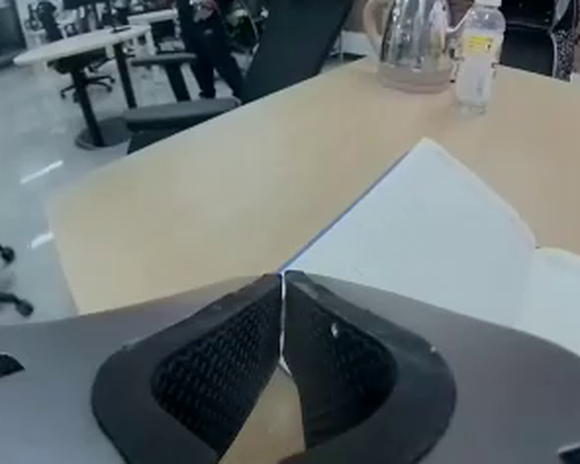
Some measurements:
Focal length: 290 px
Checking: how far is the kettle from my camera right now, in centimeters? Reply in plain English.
I'd estimate 43.8 centimetres.

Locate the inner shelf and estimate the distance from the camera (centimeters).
I can't answer that: there isn't an inner shelf in the photo.

